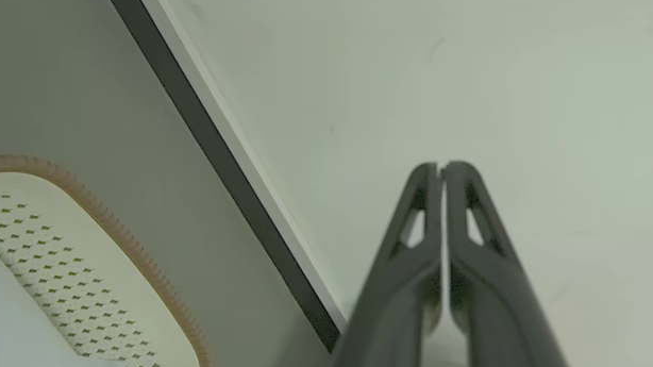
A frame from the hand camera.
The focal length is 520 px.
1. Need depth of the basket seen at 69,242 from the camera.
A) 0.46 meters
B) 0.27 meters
A
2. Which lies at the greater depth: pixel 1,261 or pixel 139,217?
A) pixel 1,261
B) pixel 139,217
B
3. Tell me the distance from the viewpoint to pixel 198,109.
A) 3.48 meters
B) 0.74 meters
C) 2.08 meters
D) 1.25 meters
B
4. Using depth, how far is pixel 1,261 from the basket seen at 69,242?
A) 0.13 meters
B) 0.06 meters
B
